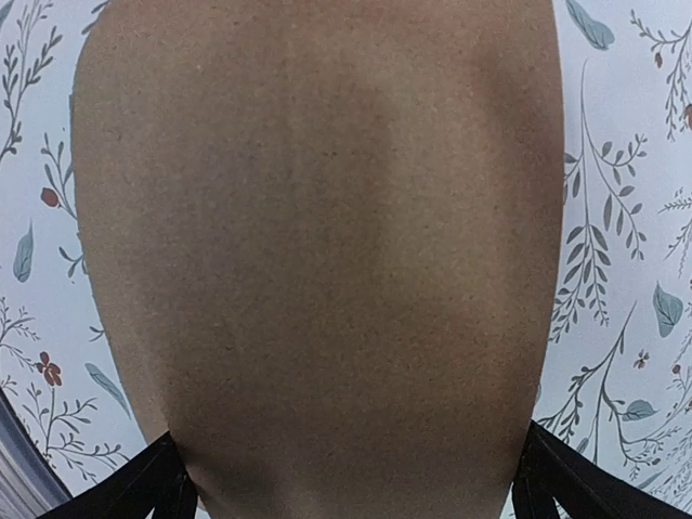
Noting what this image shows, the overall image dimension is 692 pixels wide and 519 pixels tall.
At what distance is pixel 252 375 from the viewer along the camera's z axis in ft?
0.235

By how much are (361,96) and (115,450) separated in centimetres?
19.6

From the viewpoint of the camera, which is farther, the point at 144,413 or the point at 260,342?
the point at 144,413

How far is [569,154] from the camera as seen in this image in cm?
10.9

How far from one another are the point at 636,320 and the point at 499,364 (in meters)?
0.113

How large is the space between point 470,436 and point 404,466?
0.017 meters

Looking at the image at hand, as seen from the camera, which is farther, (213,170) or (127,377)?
(127,377)

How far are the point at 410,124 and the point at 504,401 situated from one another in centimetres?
6.1

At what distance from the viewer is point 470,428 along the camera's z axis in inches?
2.91

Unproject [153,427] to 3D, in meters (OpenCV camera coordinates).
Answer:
(-0.089, 0.077, 0.143)

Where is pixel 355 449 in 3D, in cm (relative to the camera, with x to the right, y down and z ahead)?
(0.2, 4.2, 7.5)

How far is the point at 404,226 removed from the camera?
6.5 cm

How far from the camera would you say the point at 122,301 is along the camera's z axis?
0.403ft

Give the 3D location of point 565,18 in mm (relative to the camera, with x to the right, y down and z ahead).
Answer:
(77, -85, 95)

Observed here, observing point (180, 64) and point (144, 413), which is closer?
point (180, 64)

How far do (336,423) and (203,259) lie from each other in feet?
0.143

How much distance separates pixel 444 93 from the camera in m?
0.060

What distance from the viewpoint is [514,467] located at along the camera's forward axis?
7.8 centimetres

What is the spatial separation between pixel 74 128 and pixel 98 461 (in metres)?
0.170

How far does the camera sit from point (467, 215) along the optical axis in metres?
0.065

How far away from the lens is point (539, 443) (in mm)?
75
